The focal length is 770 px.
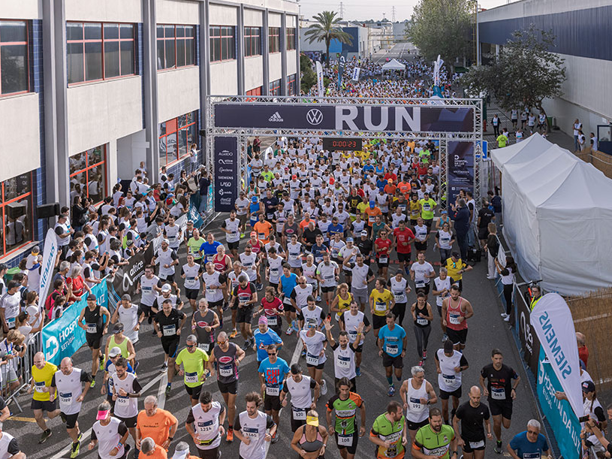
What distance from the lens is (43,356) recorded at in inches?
428

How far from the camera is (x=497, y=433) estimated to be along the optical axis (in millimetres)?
10669

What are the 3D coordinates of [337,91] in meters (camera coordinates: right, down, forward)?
(2.69, -11.80, 65.86)

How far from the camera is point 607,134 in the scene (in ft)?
118

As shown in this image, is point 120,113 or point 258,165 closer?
point 120,113

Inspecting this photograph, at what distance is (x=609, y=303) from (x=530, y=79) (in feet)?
119

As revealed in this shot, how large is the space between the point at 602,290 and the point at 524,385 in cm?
217

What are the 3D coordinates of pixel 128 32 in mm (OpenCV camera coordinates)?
(-6309, -6974, 27164)

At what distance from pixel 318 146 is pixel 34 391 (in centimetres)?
2556

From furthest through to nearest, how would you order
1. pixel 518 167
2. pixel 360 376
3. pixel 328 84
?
pixel 328 84
pixel 518 167
pixel 360 376

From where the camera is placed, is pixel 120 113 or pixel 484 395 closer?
pixel 484 395

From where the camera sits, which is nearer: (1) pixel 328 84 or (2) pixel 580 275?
(2) pixel 580 275

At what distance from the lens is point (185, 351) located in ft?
36.6

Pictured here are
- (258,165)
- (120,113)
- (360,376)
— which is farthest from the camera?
(258,165)

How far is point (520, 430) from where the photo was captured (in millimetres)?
11344

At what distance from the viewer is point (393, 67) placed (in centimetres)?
7485

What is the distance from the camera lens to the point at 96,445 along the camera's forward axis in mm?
10727

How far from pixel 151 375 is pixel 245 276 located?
96.1 inches

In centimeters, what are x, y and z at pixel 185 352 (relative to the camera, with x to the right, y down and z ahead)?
(-174, 178, 1109)

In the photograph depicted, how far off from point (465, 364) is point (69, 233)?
34.8ft

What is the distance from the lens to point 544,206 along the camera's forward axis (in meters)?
16.3

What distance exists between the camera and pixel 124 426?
9.45 meters

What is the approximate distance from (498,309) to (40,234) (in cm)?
1160
